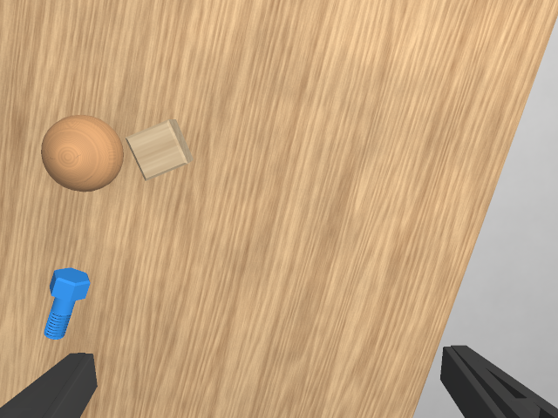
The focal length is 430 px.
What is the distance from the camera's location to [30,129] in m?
0.236

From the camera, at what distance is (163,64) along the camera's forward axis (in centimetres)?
23.3

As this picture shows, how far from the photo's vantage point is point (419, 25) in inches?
9.35

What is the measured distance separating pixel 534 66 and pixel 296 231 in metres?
0.161

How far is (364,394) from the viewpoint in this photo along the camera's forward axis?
0.283 meters

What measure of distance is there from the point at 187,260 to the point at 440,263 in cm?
15.4

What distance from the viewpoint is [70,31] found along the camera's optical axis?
0.744ft

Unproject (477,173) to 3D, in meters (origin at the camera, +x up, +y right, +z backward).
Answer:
(0.020, 0.115, -0.257)

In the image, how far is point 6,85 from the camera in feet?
0.756

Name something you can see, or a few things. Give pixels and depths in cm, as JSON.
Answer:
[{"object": "block", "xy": [159, 149], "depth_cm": 21.9}, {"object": "bolt", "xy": [65, 295], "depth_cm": 23.8}, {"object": "ball", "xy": [82, 153], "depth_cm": 20.3}]

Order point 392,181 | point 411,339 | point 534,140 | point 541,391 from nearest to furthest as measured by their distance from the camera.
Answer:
1. point 392,181
2. point 411,339
3. point 534,140
4. point 541,391

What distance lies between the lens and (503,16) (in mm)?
239

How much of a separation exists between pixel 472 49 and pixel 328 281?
0.154m

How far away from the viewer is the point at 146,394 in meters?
0.274

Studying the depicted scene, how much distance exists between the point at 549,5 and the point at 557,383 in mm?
1018

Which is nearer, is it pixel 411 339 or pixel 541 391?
pixel 411 339

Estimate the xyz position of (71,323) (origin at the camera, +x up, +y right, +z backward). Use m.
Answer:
(-0.071, -0.128, -0.261)
